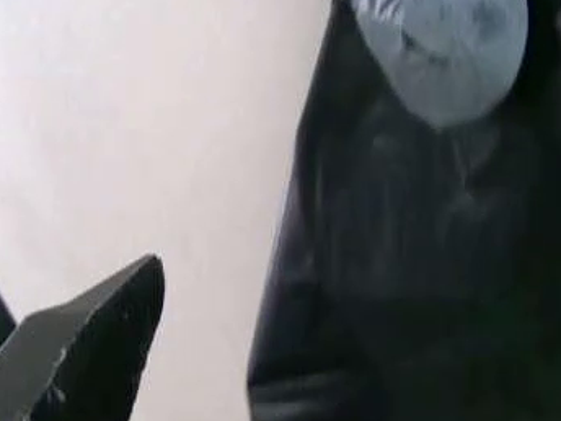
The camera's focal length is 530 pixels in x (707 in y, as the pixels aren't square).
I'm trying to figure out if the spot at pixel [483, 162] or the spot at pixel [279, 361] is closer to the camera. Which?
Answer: the spot at pixel [483, 162]
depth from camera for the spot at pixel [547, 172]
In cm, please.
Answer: Somewhere near 16.6 cm.
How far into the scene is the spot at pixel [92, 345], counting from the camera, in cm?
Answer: Approximately 9.3 cm.
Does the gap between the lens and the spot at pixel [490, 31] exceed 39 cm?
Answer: no
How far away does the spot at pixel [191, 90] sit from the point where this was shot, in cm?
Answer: About 34.0 cm.
